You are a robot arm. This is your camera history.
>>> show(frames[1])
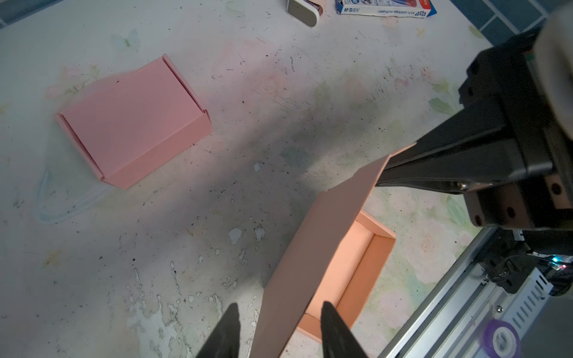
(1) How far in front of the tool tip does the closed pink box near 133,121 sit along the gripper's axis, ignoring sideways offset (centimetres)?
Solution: 22
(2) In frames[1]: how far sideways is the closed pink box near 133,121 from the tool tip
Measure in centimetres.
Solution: left 19
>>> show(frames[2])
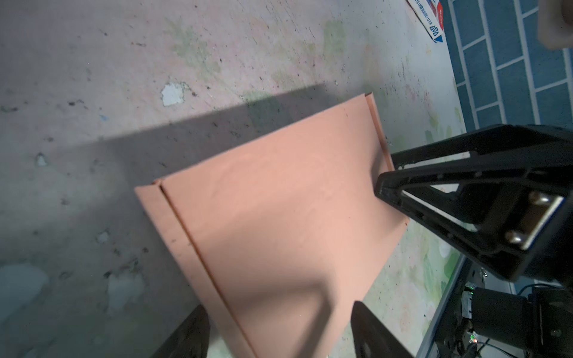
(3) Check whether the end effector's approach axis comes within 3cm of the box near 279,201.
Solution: no
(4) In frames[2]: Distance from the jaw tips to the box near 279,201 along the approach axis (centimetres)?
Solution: 2
